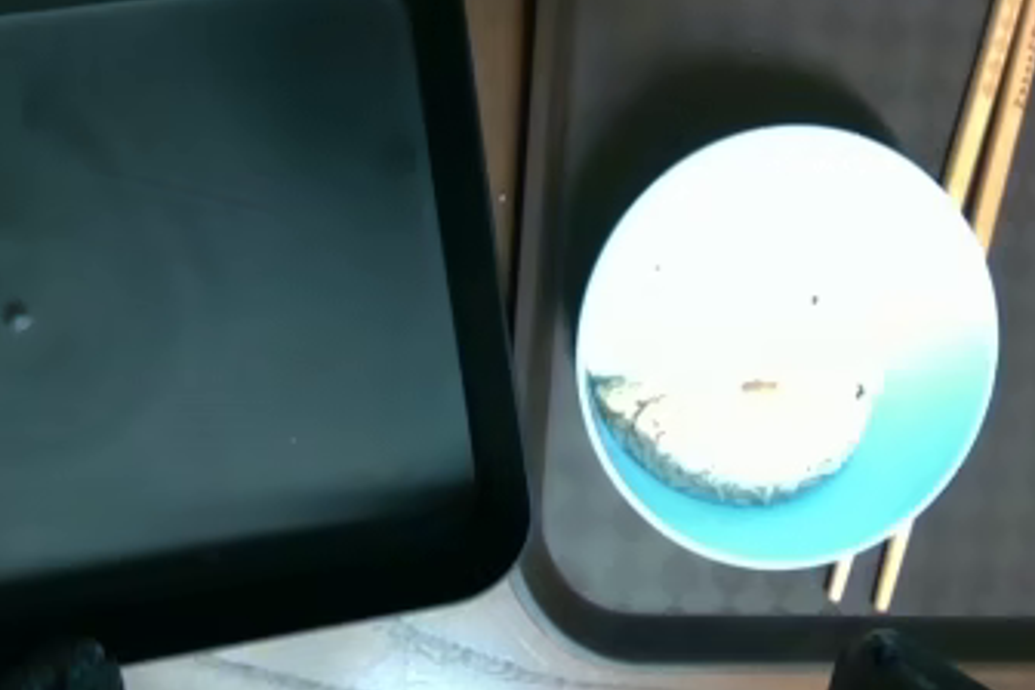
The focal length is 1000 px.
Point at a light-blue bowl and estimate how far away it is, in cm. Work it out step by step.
Position in the image: (790, 211)
Opposite edges: (787, 127), (787, 568)
Size in the image = 568 - 127 = 441 px
True size ~ 12.4 cm
Depth = focal length * true size / size in the image = 1000 * 12.4 / 441 = 28.1 cm
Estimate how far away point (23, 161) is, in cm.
28.5
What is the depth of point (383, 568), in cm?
30.3
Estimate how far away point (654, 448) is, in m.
0.302
